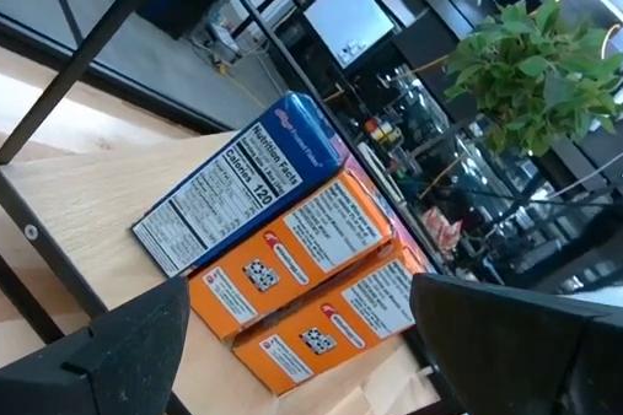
Q: Any idea how wide the blue cereal box @ (282, 157) is (inches)?
A: 1.6
Q: Set the gripper width for the orange box @ (334, 227): how wide is it (inches)?
A: 1.6
Q: Let me know the depth of the orange box @ (334, 227). Answer in inches.
A: 7.4
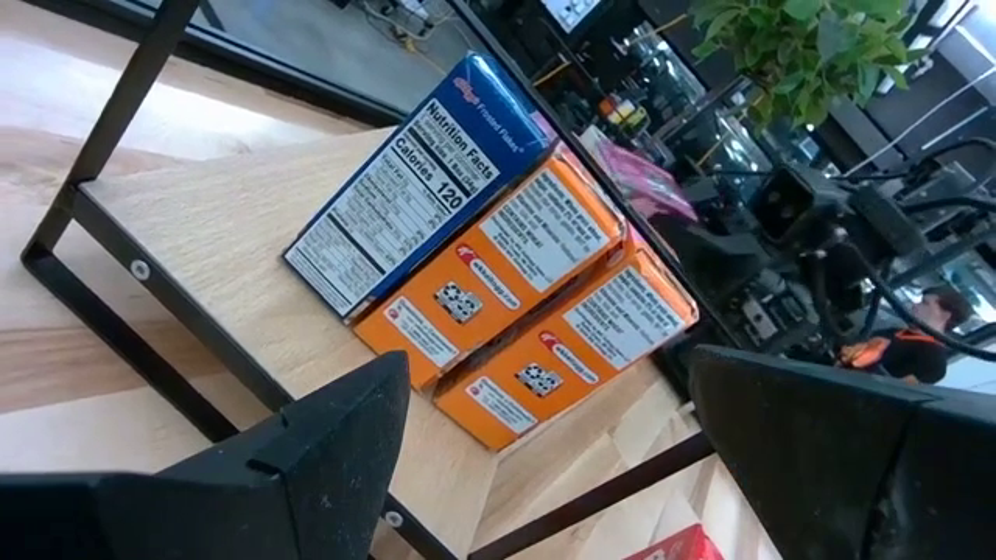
Q: Let me know the depth of the orange box @ (551, 227). Answer in inches.
A: 7.1
